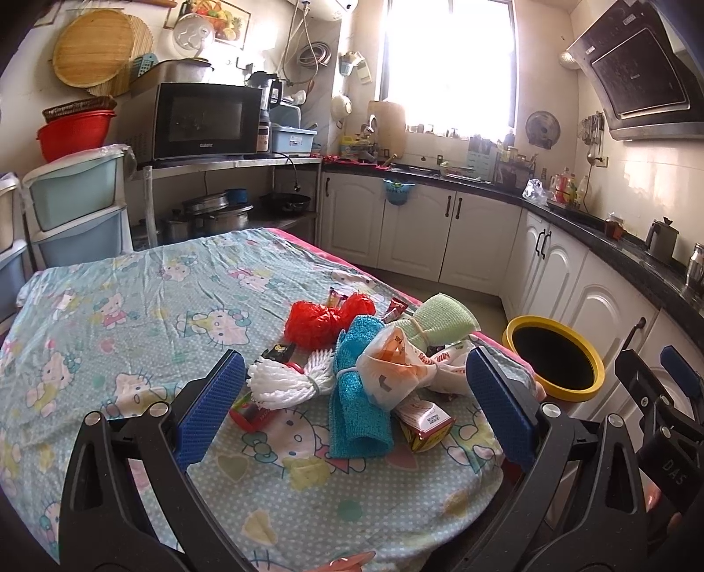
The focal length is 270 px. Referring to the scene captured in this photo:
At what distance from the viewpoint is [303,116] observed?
1.756 meters

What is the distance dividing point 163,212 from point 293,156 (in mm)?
780

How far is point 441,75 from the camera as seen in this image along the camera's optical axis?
1.631 m

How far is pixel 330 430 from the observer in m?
0.235

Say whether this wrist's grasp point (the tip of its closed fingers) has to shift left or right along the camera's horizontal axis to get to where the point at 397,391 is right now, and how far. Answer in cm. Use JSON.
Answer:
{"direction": "right", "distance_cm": 3.9}

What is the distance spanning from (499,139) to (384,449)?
7.207ft

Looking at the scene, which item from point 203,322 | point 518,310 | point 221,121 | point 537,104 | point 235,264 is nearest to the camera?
point 203,322

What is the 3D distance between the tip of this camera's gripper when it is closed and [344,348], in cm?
17.0

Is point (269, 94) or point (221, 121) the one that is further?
point (269, 94)

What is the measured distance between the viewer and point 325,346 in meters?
0.339

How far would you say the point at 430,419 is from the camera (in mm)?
218

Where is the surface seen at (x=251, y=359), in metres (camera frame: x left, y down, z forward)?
(0.125, 0.099, 0.313)

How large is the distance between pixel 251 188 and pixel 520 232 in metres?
1.656

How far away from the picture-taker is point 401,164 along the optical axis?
1.939 meters

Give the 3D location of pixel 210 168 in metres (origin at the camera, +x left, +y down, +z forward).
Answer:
(0.501, -0.398, 0.816)

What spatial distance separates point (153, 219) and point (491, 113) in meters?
2.255

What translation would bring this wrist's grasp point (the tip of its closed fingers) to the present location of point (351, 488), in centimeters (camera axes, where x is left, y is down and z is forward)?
(0.0, 14.2, 5.0)

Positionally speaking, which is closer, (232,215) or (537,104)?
(232,215)

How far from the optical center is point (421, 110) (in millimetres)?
1796

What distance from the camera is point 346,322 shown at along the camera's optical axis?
349 millimetres

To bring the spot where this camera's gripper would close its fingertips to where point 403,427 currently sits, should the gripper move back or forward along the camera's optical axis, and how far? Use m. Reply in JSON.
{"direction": "forward", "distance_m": 0.097}

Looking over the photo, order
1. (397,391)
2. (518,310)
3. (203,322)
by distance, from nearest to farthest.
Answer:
1. (397,391)
2. (203,322)
3. (518,310)

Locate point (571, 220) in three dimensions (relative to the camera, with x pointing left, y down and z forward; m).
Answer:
(-0.852, -0.231, 0.775)

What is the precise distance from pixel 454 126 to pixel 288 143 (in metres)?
1.301

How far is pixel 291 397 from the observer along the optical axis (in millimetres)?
211

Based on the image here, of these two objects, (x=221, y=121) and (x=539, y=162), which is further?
(x=539, y=162)

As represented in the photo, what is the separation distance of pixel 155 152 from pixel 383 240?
136.3cm
